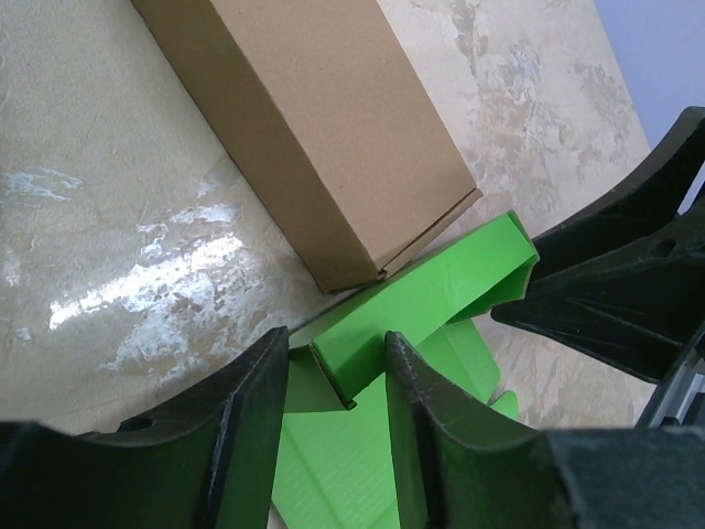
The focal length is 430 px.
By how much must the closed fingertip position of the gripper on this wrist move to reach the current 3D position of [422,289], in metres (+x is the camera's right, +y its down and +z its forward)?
(0.032, -0.016, 0.017)

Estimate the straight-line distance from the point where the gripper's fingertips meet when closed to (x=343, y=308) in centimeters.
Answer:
4.1

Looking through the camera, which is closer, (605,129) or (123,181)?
(123,181)

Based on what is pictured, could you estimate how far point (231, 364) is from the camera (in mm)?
107

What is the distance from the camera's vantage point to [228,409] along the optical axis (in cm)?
8.1

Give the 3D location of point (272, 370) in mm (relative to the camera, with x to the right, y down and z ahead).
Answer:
(-23, 27, 114)

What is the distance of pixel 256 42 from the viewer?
172mm

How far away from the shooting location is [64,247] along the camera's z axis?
0.167 metres

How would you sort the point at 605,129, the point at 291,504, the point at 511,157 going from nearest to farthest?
the point at 291,504 → the point at 511,157 → the point at 605,129

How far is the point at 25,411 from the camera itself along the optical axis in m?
0.152

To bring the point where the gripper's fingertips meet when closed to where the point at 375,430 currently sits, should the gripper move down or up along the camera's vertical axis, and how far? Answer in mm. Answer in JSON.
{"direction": "down", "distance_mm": 63}

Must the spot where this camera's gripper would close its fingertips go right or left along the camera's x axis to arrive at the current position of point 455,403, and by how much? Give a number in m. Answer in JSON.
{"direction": "right", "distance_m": 0.027}

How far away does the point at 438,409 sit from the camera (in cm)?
8.0

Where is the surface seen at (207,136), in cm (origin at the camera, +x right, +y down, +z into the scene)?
(-7.4, -6.4, 20.8)

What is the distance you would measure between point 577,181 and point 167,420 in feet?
1.417

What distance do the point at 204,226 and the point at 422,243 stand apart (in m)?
0.103

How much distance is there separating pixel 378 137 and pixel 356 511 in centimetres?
18.4

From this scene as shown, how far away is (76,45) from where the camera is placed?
0.182 m

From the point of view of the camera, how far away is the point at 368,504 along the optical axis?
21.8 centimetres

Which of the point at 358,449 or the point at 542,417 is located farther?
the point at 542,417

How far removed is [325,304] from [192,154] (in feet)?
0.324

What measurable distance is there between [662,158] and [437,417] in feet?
0.627

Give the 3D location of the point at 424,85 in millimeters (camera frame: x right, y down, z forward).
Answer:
(47, -131, 308)

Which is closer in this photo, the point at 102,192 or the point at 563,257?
the point at 102,192

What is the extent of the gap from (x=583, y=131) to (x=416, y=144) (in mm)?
309

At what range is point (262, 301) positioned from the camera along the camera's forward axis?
210mm

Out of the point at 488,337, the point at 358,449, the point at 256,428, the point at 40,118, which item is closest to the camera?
the point at 256,428
